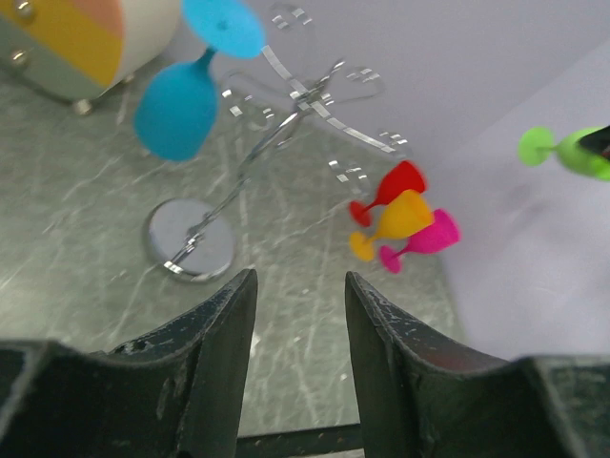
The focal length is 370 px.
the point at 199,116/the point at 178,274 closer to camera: point at 199,116
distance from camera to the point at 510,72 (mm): 881
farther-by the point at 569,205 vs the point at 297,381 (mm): 252
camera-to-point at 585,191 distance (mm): 807
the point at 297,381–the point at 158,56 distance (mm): 676
